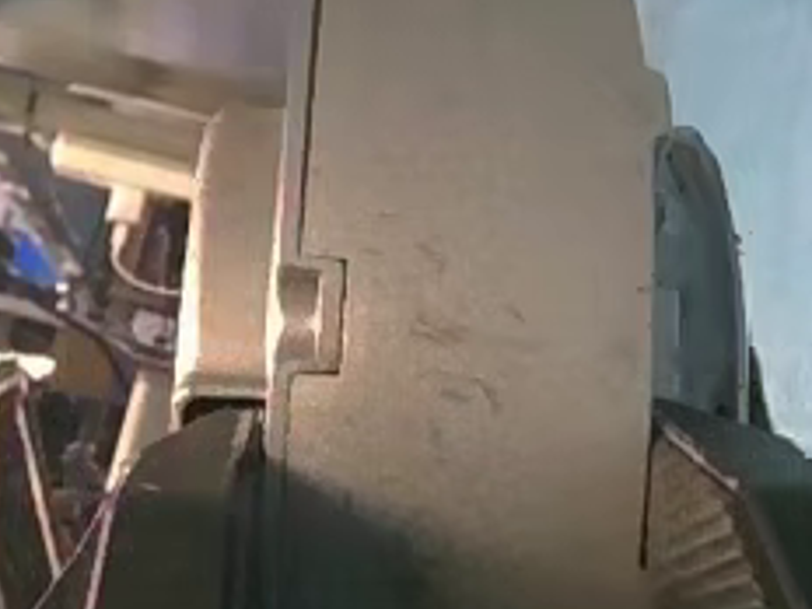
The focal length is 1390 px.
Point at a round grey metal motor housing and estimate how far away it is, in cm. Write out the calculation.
Location: (446, 505)
Edge pixels: (271, 423), (645, 439)
Apparent size = √((645 − 271)² + (439 − 423)²) = 374 px
Actual size ≈ 2.5 cm
Distance = focal length × actual size ÷ apparent size = 1390 × 2.5 ÷ 374 = 9.3 cm
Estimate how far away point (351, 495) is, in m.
0.09
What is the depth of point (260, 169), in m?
0.11
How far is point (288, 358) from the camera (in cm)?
9.4
